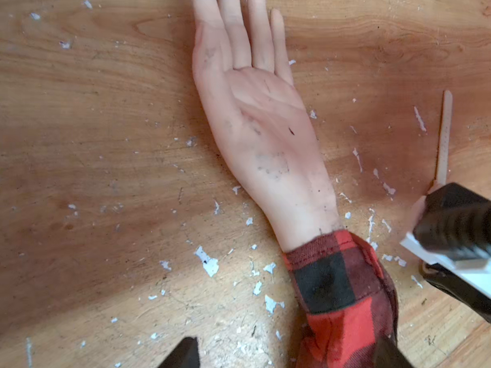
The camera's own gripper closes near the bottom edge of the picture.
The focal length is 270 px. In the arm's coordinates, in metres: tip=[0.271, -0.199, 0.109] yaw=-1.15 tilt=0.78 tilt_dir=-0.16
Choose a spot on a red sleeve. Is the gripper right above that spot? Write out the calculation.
Red sleeve: at (343, 285)
Spot straight below the gripper: (217, 300)
Offset right in the image ≈ 0.062 m
Offset up in the image ≈ 0.011 m
Image right, in the arm's axes = (cos(yaw), sin(yaw)) = (cos(-1.15), sin(-1.15)) = (0.408, -0.913)
Image up, in the arm's axes = (-sin(yaw), cos(yaw)) = (0.913, 0.408)
Move = offset right × image right + offset up × image up = 0.062 × (0.408, -0.913) + 0.011 × (0.913, 0.408) = (0.035, -0.052) m
Target = tip + move = (0.271, -0.199) + (0.035, -0.052) = (0.306, -0.251) m
Distance to move = √(0.035² + (-0.052)²) = 0.063 m
Lined up (within 0.02 m)? 0.063 ≥ 0.02, so no
